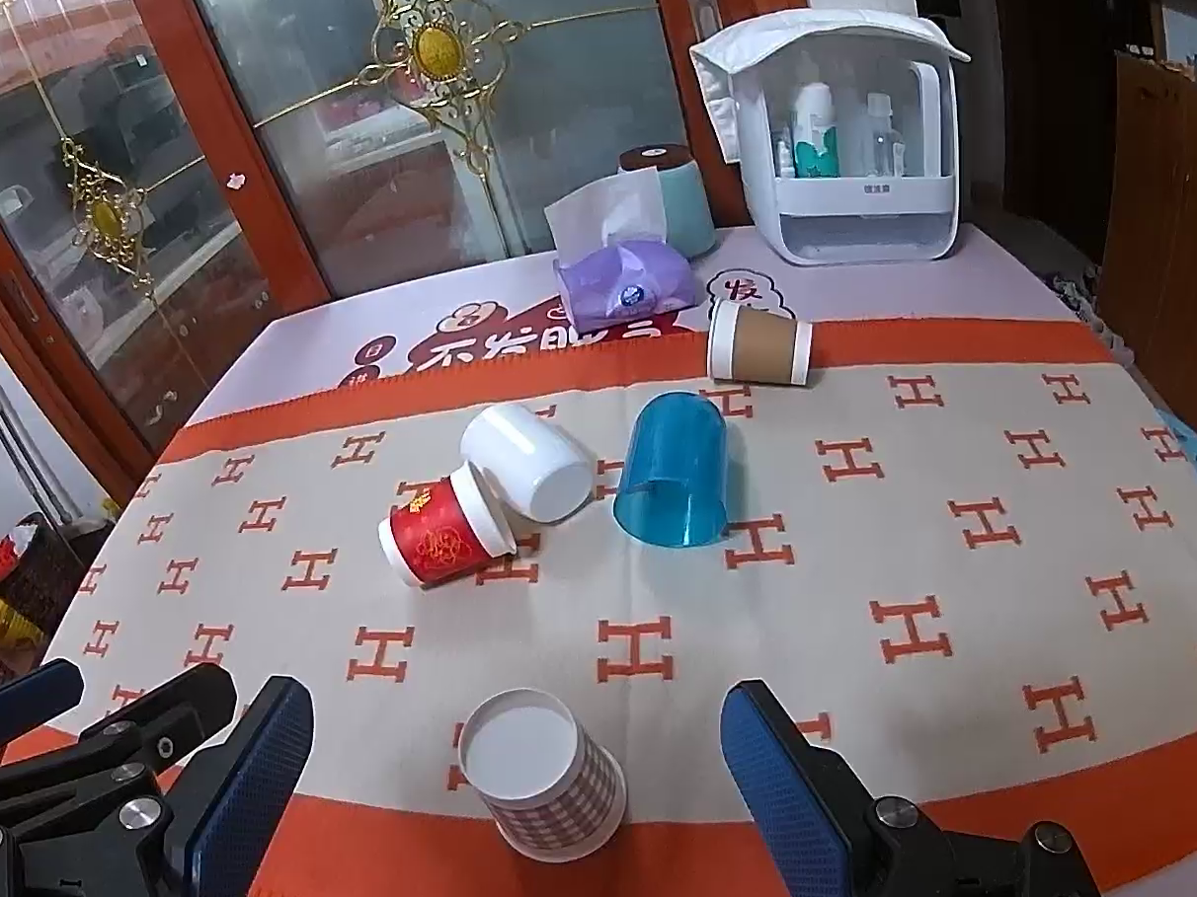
Prompt: What's the real length of the blue plastic cup at column 674, row 477, longest dimension?
(A) 72 millimeters (B) 110 millimeters (C) 47 millimeters
Response: (B) 110 millimeters

Prompt: How wide is the blue plastic cup at column 674, row 477 from the gripper's point of view?
(A) 68 millimeters (B) 34 millimeters
Response: (A) 68 millimeters

Prompt: To grasp the red cup at column 453, row 530, what opening width is needed?
(A) 164 millimeters (B) 86 millimeters
Response: (B) 86 millimeters

Prompt: Give me the depth of the brown cup at column 766, row 347.
(A) 458 millimeters (B) 746 millimeters
Response: (A) 458 millimeters

Prompt: Work out how far the red cup at column 453, row 530 is from the white cup at column 530, row 464.
(A) 142 millimeters (B) 38 millimeters (C) 74 millimeters
Response: (C) 74 millimeters

